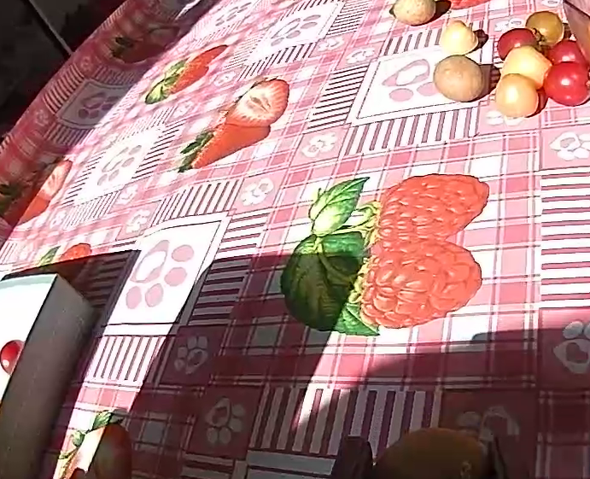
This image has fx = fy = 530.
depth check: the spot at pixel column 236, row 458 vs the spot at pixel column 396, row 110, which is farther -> spot at pixel column 396, row 110
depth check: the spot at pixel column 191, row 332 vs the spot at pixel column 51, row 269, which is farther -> spot at pixel column 51, row 269
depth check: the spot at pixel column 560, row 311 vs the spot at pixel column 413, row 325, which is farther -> spot at pixel column 413, row 325
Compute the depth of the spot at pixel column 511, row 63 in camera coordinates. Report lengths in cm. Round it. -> 21
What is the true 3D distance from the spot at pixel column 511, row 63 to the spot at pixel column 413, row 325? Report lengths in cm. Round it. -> 13
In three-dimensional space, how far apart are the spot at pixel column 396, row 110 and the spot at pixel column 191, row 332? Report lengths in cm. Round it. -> 15
